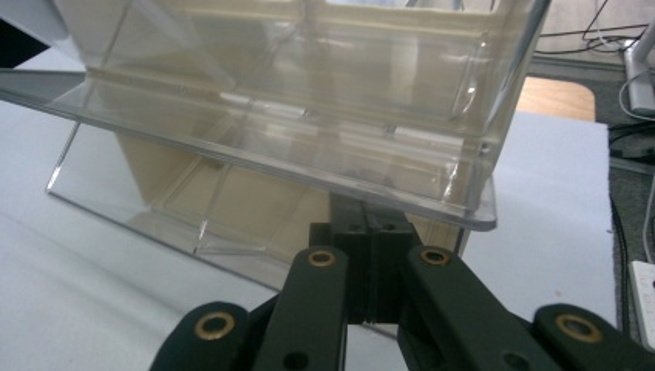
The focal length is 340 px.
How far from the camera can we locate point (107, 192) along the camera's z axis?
329 millimetres

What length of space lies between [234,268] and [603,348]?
0.788 feet

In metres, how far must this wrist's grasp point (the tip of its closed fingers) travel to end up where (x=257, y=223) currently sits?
0.184

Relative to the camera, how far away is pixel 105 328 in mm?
239

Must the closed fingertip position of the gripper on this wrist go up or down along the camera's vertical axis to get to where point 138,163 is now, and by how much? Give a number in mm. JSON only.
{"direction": "up", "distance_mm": 25}

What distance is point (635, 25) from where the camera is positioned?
1.586 metres

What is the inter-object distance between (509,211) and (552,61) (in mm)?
1610

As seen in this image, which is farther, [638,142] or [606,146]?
[638,142]

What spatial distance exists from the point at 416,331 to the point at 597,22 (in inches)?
86.99

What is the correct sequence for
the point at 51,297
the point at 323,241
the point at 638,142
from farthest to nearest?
the point at 638,142, the point at 51,297, the point at 323,241

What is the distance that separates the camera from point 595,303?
0.213 m

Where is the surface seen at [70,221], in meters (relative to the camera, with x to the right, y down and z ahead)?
(-0.239, 0.034, 0.310)

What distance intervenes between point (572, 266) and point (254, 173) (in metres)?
0.263

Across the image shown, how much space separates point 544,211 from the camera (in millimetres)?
261

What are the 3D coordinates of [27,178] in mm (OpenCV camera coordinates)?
(-321, -7, 357)

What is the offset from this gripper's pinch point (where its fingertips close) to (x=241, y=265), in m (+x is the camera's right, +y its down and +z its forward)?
(-0.075, 0.055, 0.147)

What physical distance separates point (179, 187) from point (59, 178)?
14.6cm

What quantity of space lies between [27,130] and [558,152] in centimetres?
59.3

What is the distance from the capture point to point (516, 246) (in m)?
0.245

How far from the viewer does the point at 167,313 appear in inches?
9.50

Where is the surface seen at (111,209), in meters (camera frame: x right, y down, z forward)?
(-0.202, 0.023, 0.314)

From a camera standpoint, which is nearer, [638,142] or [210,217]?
[210,217]

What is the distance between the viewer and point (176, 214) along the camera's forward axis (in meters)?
0.301

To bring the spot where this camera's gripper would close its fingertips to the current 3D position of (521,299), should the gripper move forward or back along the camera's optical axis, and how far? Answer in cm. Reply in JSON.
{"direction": "forward", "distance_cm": 10.8}

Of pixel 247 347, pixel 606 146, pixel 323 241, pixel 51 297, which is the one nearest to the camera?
pixel 247 347

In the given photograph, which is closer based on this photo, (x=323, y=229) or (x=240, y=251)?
(x=323, y=229)

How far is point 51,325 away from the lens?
0.804 ft
